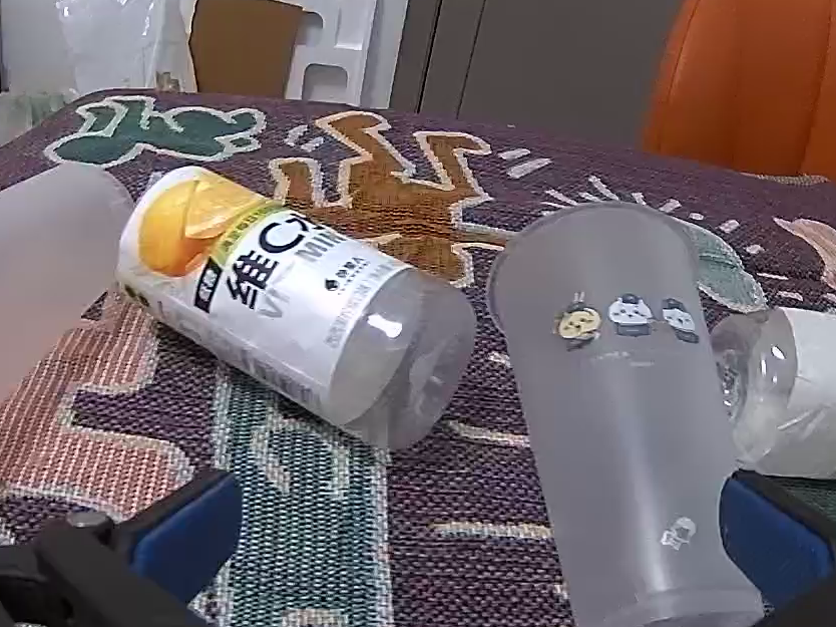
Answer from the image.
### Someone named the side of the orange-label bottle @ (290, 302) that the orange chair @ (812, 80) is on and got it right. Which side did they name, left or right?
Right

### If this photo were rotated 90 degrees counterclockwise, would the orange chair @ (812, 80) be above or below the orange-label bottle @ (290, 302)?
Above

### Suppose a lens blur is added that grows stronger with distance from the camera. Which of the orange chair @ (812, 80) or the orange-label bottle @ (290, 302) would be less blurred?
The orange-label bottle

